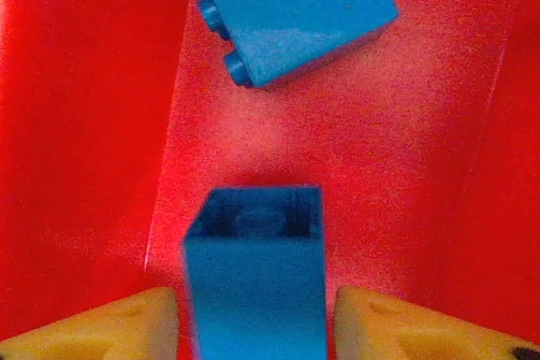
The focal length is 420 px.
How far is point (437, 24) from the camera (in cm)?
12.4
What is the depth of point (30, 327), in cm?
8.9
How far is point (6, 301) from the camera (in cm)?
8.0
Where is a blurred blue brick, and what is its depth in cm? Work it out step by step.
Pixel: (258, 293)
Endpoints: (189, 291), (325, 286)
Span in pixels = √((325 − 189)² + (291 − 286)²) = 136 px
Real span ≈ 3.1 cm
Distance = focal length × real span ÷ span in pixels = 420 × 3.1 ÷ 136 = 9.6 cm
